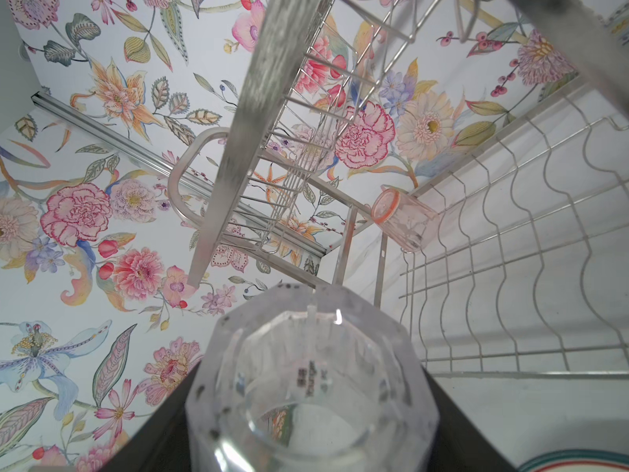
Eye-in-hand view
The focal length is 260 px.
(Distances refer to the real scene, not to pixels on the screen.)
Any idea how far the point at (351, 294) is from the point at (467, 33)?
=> approx. 18 inches
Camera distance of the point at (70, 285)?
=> approx. 24 inches
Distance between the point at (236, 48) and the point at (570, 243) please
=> approx. 23 inches
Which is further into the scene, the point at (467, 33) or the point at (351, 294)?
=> the point at (467, 33)
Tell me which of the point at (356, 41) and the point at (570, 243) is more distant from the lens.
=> the point at (356, 41)
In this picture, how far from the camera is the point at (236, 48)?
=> approx. 19 inches
